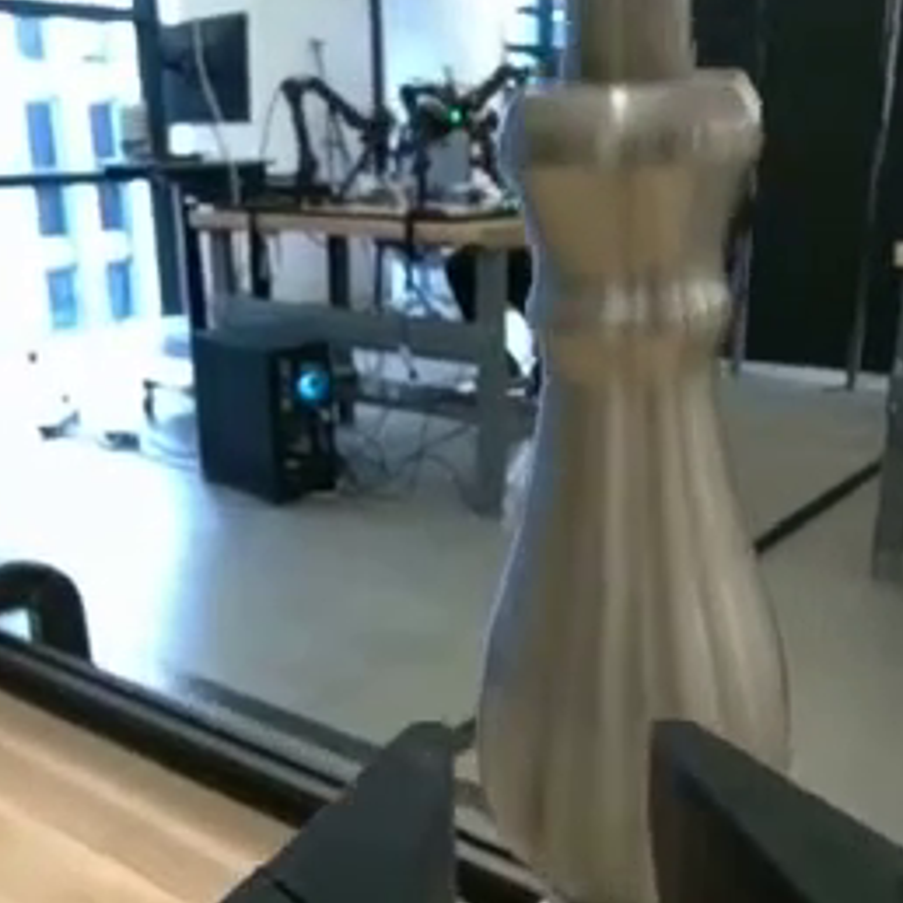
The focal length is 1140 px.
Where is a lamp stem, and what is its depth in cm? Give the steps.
Position in the image: (628, 491)
Edges: (500, 588), (768, 608)
Size in the image = √((768 - 500)² + (608 - 588)²) = 269 px
Actual size ≈ 4.9 cm
Depth = focal length · actual size / size in the image = 1140 · 4.9 / 269 = 20.8 cm
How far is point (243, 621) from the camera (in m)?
2.61
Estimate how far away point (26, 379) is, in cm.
469.7
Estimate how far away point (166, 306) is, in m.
5.26
